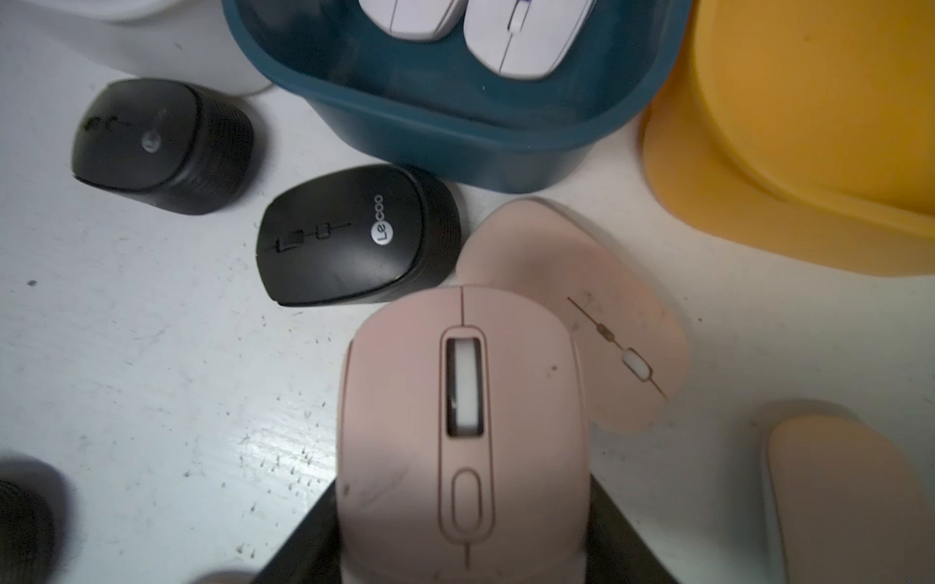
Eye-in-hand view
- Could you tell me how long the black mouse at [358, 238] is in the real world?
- 3.8 inches
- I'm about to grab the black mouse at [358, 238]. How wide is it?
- 2.2 inches
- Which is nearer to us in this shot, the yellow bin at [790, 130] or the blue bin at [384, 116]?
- the blue bin
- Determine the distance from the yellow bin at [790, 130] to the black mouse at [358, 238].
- 8.5 inches
